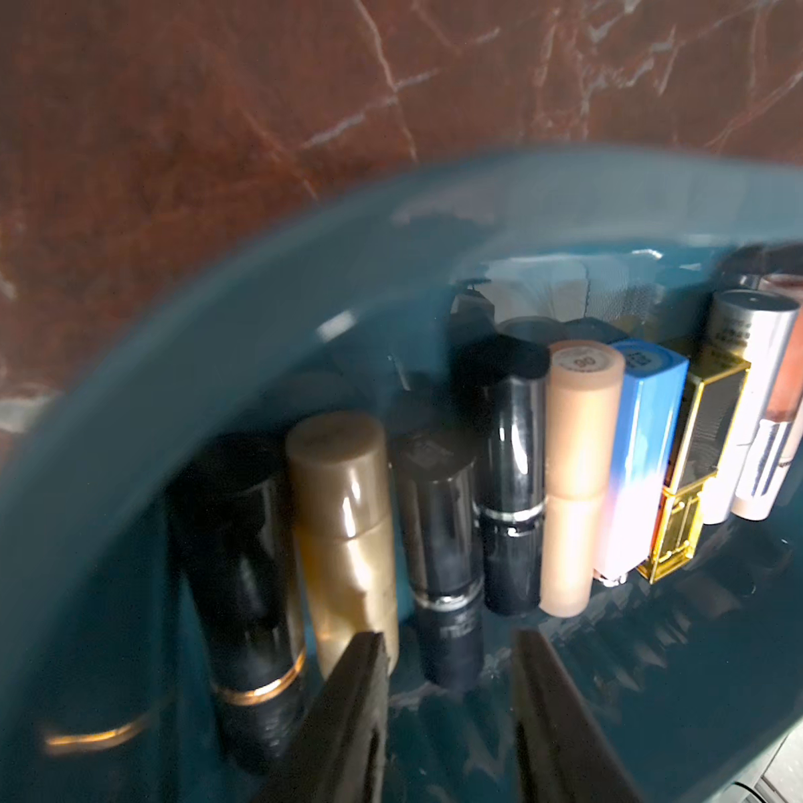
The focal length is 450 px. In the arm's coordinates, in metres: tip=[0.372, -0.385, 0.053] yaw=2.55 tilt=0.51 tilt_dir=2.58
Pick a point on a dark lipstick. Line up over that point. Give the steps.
Dark lipstick: pixel (444, 557)
Going straight down, the gripper lands at: (407, 580)
Gap right in the image ≈ 0.009 m
Gap up in the image ≈ 0.006 m
Image right, in the arm's axes = (cos(yaw), sin(yaw)) = (cos(2.55), sin(2.55)) = (-0.830, 0.558)
Image up, in the arm's axes = (-sin(yaw), cos(yaw)) = (-0.558, -0.830)
Move = gap right * image right + gap up * image up = 0.009 * (-0.830, 0.558) + 0.006 * (-0.558, -0.830) = (-0.011, 0.000) m
Target = tip + move = (0.372, -0.385) + (-0.011, 0.000) = (0.361, -0.385) m
Distance to move = sqrt((-0.011)^2 + 0.000^2) = 0.011 m
Lined up already (within 0.02 m)? 0.011 < 0.02, so yes
